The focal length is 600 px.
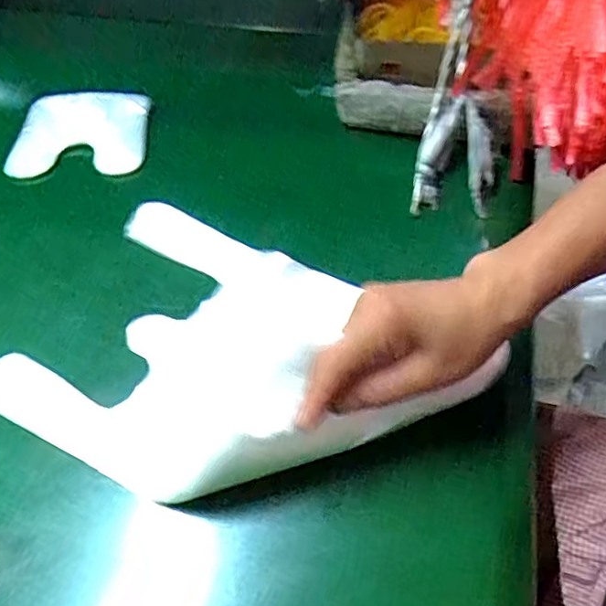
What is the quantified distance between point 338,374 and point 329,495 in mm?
106

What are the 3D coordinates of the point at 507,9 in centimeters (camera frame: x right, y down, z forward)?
(17.4, -25.0, 49.6)

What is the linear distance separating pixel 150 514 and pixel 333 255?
432mm

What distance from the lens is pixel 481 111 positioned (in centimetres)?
50.6

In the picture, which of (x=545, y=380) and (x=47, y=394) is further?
(x=545, y=380)

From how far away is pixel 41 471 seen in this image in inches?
16.21

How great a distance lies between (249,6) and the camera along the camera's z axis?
0.645 meters

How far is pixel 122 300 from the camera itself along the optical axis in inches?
19.20

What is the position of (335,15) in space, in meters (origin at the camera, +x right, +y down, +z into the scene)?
(0.033, -0.287, 0.593)

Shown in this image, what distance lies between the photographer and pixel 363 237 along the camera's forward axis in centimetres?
71.0

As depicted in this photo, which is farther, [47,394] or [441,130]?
[441,130]

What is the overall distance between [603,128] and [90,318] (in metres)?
0.416

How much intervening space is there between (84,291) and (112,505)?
18.1 centimetres

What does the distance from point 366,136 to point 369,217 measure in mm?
119

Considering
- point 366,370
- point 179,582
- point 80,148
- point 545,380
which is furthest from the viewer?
point 545,380

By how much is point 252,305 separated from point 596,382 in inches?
35.06

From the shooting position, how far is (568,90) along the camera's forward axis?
42.9 centimetres

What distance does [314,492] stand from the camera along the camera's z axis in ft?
1.284

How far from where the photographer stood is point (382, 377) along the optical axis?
1.068 ft

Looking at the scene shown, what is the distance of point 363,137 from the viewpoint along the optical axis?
1.932 feet

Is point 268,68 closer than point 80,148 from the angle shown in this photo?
No

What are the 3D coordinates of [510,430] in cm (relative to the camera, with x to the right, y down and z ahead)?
(16.6, 10.1, 47.2)

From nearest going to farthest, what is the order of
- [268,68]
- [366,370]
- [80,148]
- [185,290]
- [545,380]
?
[366,370] → [185,290] → [80,148] → [268,68] → [545,380]
